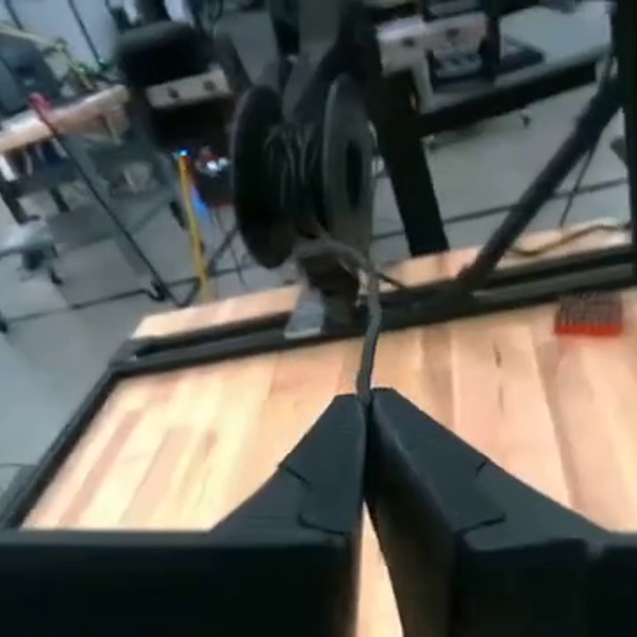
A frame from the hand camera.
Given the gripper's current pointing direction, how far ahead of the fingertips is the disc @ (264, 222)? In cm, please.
11.4 centimetres.
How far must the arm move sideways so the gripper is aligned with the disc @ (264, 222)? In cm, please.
Left: 2.8 centimetres.
